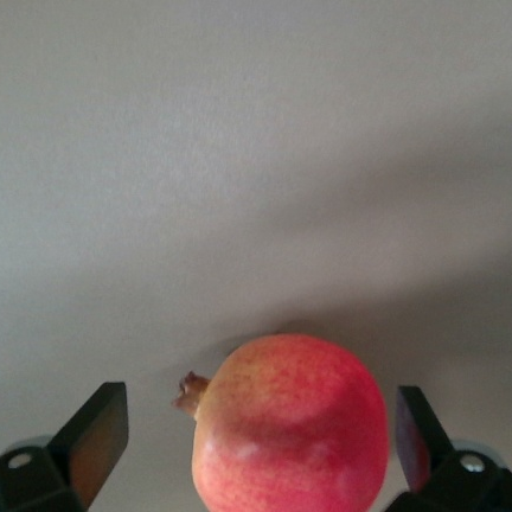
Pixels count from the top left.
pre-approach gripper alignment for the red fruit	Right: 0.9 cm; down: 0.2 cm.
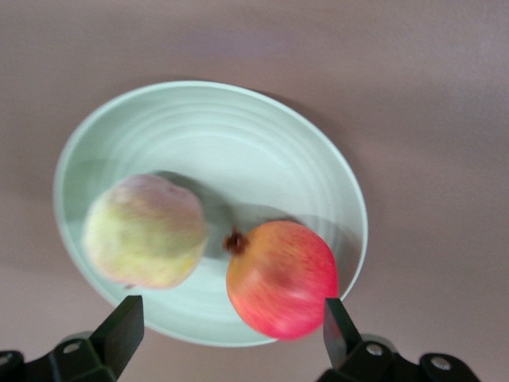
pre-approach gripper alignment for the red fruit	Right: 2.7 cm; up: 0.5 cm.
